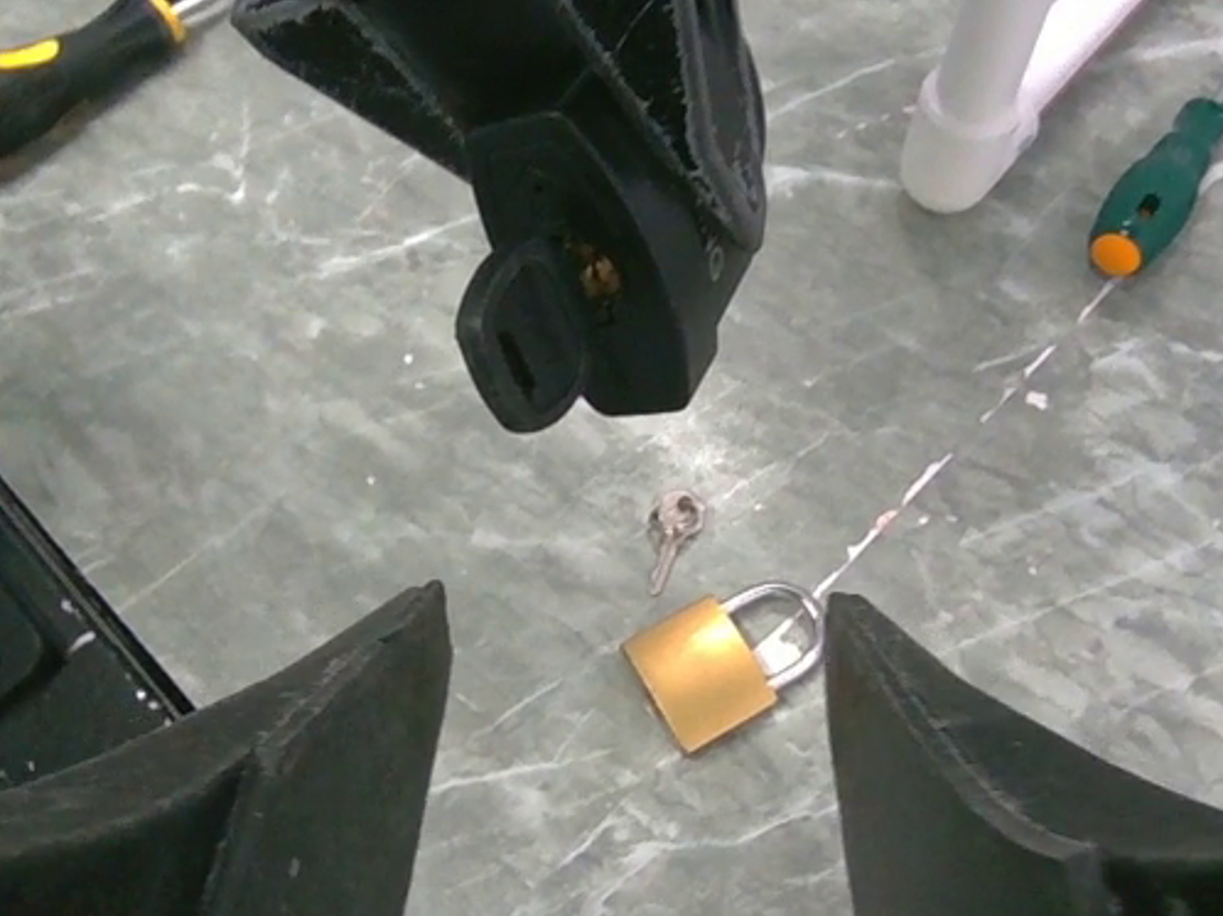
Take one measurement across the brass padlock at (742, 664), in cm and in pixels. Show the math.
Physical span: about 3.5 cm
Opposite edges: (704, 600), (767, 705)
Span in pixels = sqrt((767 - 704)^2 + (705 - 600)^2) = 122 px
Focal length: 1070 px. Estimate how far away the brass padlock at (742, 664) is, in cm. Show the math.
Depth = focal length * physical span / span in pixels = 1070 * 3.5 / 122 = 30.7 cm
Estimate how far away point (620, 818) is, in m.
0.295
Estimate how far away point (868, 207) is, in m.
0.383
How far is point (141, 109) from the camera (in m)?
0.391
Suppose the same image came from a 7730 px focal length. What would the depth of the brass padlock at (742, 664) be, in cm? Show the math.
Depth = focal length * physical span / span in pixels = 7730 * 3.5 / 122 = 221.8 cm
